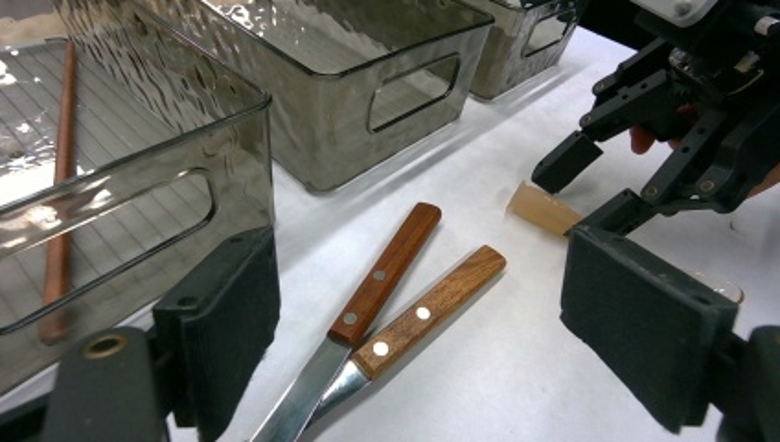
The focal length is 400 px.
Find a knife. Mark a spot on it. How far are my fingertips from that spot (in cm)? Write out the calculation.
Where the fingertips would meet: pixel (423, 248), depth ≈ 11.4 cm
Knife: pixel (308, 385), depth ≈ 15.4 cm
Forward = object depth − fingertip depth = 15.4 − 11.4 = 4.0 cm
Right of the fingertips ≈ -4.1 cm
Down from the fingertips ≈ 5.6 cm
Straight-line distance = √(forward² + right² + down²) = √(4.0² + (-4.1)² + 5.6²) = 8.0 cm
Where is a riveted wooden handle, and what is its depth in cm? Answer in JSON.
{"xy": [52, 325], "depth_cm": 13.9}
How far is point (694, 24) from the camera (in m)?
0.17
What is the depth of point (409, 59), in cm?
21.5
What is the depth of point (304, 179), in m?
0.23
